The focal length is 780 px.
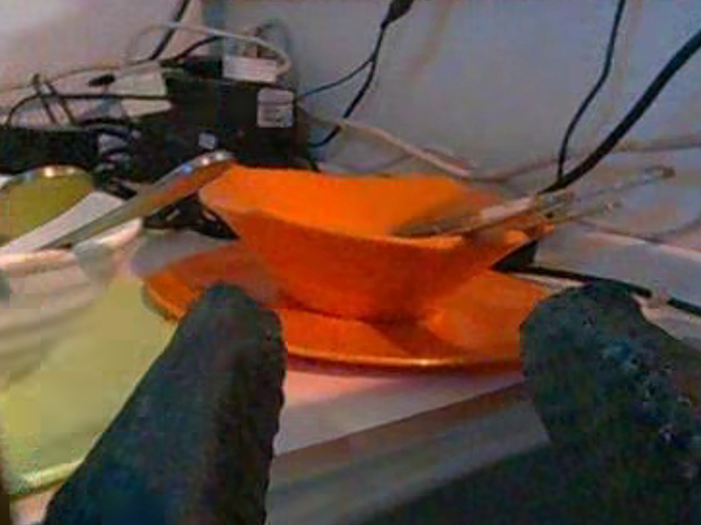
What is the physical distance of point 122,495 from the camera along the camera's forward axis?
0.205 feet

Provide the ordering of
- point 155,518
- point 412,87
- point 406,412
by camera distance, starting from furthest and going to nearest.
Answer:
point 412,87
point 406,412
point 155,518

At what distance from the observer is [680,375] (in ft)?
0.24

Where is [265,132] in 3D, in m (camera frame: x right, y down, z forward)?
(-0.075, -0.115, 0.685)

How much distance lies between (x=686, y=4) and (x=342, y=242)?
0.874 ft

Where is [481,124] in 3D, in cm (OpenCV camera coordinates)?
(9.5, -10.1, 56.6)

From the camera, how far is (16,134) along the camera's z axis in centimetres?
52.5

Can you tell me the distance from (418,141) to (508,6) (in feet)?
0.41

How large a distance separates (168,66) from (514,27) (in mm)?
322

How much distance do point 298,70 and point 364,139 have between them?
0.13m

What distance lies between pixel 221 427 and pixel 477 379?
10.99 inches

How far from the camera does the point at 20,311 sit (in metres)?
0.21

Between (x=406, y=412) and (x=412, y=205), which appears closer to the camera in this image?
(x=406, y=412)

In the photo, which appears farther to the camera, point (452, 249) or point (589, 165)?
point (589, 165)

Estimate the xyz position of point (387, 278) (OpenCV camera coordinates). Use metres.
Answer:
(0.017, 0.007, 0.356)

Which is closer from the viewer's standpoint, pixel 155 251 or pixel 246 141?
pixel 155 251

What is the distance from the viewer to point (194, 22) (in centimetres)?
84.0

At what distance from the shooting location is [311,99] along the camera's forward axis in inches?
28.18

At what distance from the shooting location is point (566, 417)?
9.0 cm

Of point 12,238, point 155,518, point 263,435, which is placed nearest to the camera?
point 155,518

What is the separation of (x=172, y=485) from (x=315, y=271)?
29.9cm

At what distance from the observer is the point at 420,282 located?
361mm

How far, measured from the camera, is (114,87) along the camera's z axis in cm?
68.2
